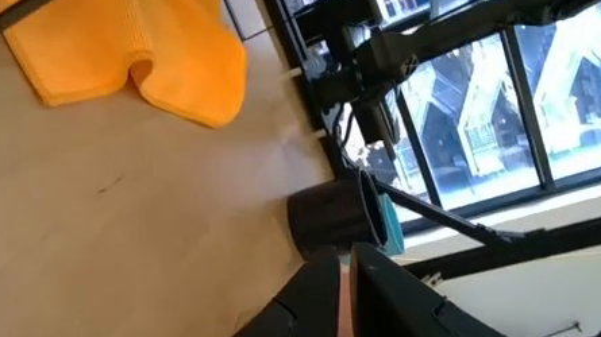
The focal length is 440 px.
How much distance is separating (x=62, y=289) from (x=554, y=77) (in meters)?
3.328

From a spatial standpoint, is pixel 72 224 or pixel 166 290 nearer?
pixel 72 224

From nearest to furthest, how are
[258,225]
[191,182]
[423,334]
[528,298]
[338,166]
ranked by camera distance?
[423,334]
[191,182]
[258,225]
[338,166]
[528,298]

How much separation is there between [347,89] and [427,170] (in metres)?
2.776

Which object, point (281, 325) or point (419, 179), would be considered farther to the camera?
point (419, 179)

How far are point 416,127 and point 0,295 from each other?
129.08 inches

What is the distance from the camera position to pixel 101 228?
0.236m

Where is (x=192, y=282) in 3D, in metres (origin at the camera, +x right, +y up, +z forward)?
(-0.074, -0.078, 0.294)

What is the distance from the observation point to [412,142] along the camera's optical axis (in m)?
3.313

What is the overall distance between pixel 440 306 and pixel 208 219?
0.289 metres

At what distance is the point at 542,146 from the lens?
3.064 meters

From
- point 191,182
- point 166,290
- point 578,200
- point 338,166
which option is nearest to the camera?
point 166,290

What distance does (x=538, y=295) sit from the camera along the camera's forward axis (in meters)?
3.249

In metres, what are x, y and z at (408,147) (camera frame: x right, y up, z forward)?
(0.815, 0.156, 3.341)

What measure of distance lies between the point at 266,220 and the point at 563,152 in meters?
3.195

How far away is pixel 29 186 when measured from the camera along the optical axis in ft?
0.664

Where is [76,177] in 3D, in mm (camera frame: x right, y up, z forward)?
(-121, -5, 231)

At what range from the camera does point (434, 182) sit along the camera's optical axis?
11.080 ft

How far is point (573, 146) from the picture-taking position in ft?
9.898

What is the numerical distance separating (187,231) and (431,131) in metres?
3.146

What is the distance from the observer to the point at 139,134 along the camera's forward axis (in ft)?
0.969

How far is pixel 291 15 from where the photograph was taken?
30.26 inches

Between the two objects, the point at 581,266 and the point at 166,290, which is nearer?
the point at 166,290
